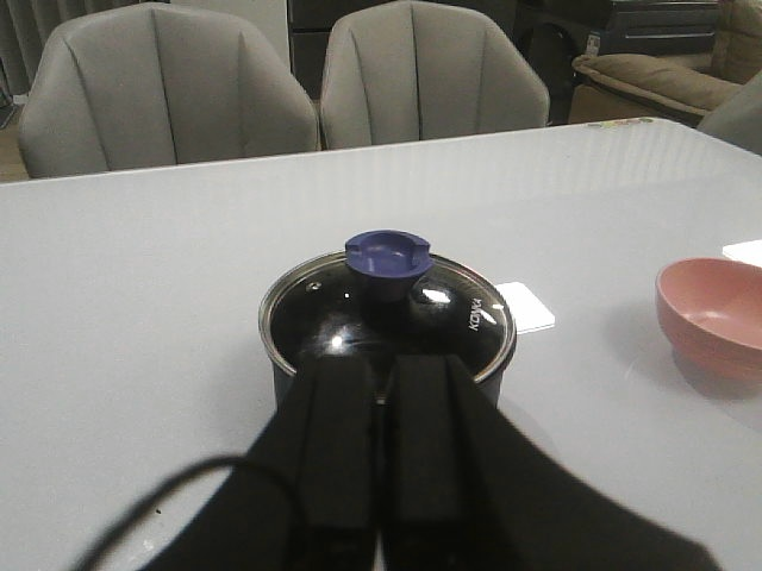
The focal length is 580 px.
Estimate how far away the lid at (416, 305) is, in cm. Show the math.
Actual size ≈ 17.0 cm
Endpoints: (262, 304), (506, 307)
Size in the image = sqrt((506 - 262)^2 + (307 - 304)^2) = 244 px
Depth = focal length * actual size / size in the image = 580 * 17.0 / 244 = 40.4 cm
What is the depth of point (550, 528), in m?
0.065
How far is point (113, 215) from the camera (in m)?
0.705
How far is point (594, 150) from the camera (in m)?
0.936
